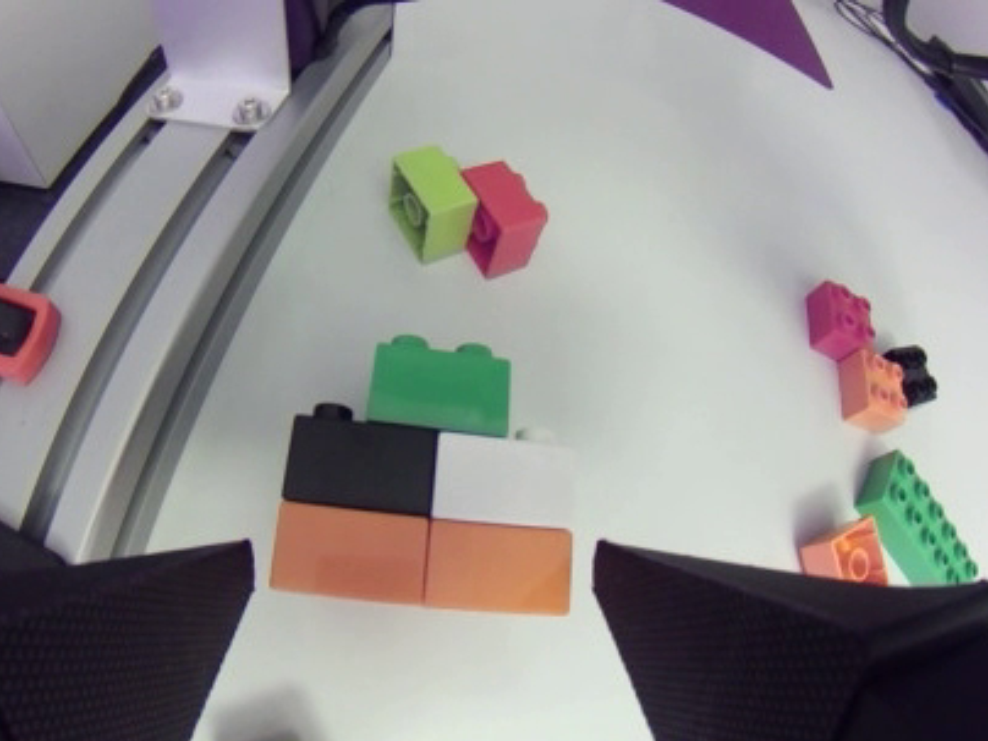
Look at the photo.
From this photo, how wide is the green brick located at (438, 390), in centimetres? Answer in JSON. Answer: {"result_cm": 1.7}
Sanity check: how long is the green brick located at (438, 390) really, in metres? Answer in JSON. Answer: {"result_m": 0.031}
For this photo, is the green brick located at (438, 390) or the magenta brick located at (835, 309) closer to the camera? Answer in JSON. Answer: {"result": "green brick"}
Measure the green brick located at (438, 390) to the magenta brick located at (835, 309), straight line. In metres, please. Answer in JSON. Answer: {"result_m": 0.210}
